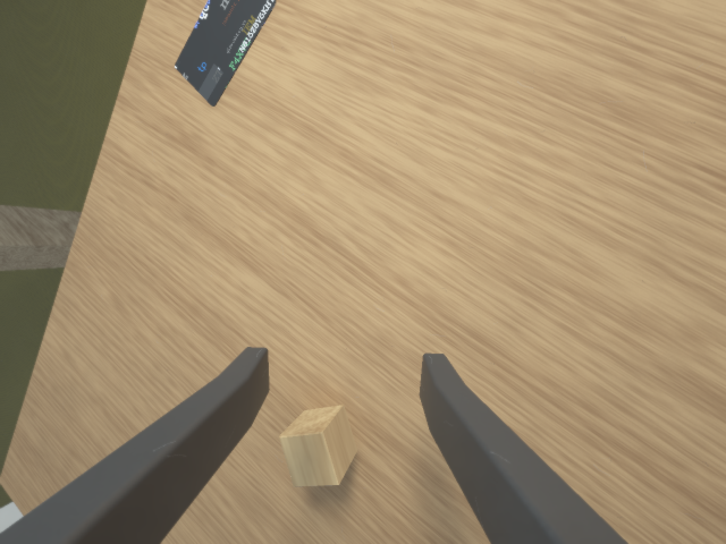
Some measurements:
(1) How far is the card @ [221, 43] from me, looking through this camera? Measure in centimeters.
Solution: 22.1cm
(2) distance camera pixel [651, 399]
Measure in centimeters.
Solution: 15.3cm
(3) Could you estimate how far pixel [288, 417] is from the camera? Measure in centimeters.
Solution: 23.0cm
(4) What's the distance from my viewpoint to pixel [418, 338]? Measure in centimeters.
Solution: 19.1cm
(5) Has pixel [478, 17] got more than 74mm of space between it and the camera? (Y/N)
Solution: Y
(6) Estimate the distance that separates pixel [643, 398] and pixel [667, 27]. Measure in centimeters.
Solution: 18.1cm
